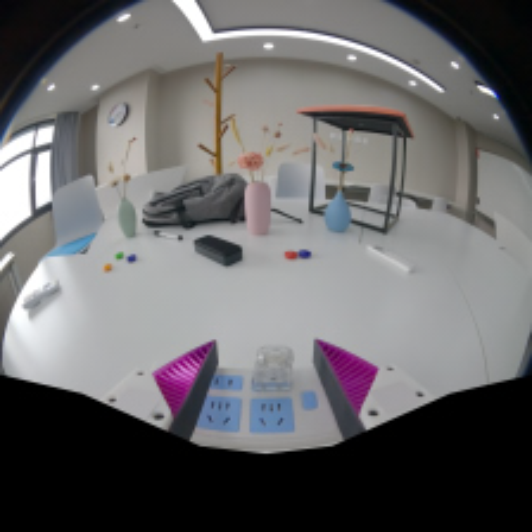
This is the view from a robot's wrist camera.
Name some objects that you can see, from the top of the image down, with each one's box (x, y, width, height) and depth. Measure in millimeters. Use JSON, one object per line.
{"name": "gray backpack", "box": [142, 173, 105, 55], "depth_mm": 690}
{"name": "pink vase", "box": [245, 183, 26, 52], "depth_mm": 567}
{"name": "blue vase", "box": [325, 190, 27, 43], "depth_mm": 617}
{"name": "green vase", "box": [119, 197, 16, 41], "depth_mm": 601}
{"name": "black case", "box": [195, 235, 47, 31], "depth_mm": 459}
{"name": "clear plastic block", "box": [252, 344, 42, 48], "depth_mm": 151}
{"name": "white blue power strip", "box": [100, 366, 335, 85], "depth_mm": 140}

